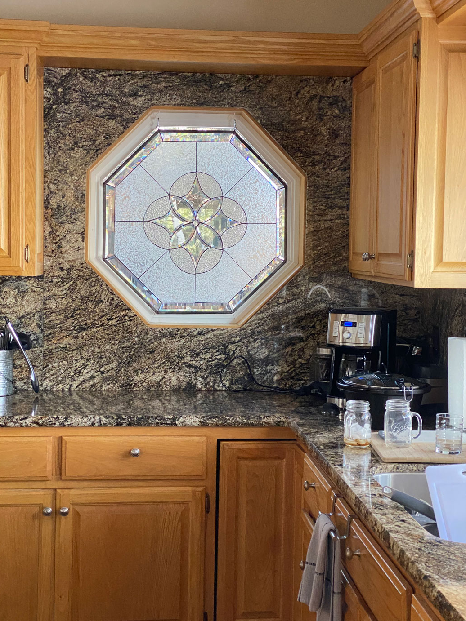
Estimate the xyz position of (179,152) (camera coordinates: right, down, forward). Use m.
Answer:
(-0.24, -0.71, 3.05)

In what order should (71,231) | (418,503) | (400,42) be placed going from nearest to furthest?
(418,503) → (400,42) → (71,231)

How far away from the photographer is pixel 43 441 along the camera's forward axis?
8.17ft

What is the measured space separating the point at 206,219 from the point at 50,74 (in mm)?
920

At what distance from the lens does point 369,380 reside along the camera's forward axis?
2.37 metres

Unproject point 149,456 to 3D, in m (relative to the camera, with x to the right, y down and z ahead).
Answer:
(-0.31, 0.54, 2.52)

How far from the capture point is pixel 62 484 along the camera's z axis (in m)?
2.51

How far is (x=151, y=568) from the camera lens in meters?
2.54

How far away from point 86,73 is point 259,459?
1.80 meters

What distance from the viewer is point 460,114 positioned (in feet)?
7.11

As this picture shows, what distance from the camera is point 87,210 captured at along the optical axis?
3.00 meters

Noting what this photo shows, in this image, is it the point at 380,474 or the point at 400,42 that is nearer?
the point at 380,474

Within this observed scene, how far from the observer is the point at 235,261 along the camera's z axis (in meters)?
3.11

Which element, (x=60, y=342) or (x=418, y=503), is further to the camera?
(x=60, y=342)

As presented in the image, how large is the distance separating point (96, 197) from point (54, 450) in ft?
3.75

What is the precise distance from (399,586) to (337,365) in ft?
4.48

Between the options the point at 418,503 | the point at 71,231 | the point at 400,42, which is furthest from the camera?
the point at 71,231

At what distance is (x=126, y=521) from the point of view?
2.52m

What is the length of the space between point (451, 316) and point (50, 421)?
64.6 inches

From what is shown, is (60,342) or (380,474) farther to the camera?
(60,342)

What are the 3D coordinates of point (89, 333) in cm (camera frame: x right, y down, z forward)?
(-64, 10, 302)

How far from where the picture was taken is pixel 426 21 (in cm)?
216

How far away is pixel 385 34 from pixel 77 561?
223 centimetres
